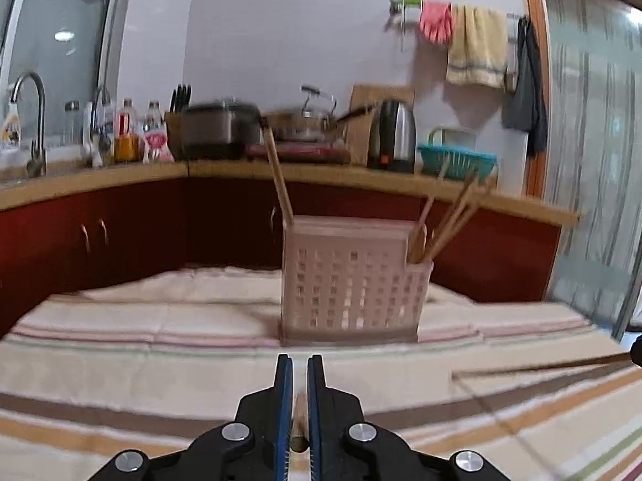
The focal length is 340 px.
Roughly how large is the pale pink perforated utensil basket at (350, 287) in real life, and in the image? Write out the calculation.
Physical span ≈ 15.4 cm
Edge pixels: (355, 342), (359, 219)
Span in pixels = √((359 − 355)² + (342 − 219)²) = 123 px
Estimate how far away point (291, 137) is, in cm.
104.9
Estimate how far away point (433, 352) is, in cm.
40.4
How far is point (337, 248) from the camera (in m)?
0.364
